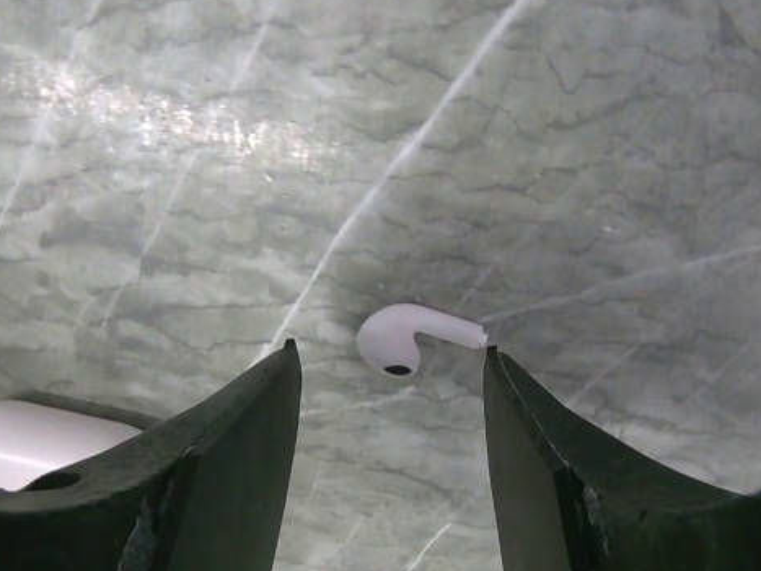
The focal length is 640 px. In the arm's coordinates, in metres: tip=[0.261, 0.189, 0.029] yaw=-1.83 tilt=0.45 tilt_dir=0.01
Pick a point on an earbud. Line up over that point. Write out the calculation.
Earbud: pixel (387, 343)
Where the gripper would land: (400, 326)
Gap right in the image ~ -0.004 m
Gap up in the image ~ -0.005 m
Image right, in the arm's axes = (cos(yaw), sin(yaw)) = (cos(-1.83), sin(-1.83)) = (-0.256, -0.967)
Image up, in the arm's axes = (-sin(yaw), cos(yaw)) = (0.967, -0.256)
Move = gap right * image right + gap up * image up = -0.004 * (-0.256, -0.967) + (-0.005) * (0.967, -0.256) = (-0.004, 0.005) m
Target = tip + move = (0.261, 0.189) + (-0.004, 0.005) = (0.257, 0.194) m
Distance to move = sqrt((-0.004)**2 + 0.005**2) = 0.006 m
Already lined up (within 0.02 m)? 0.006 < 0.02, so yes
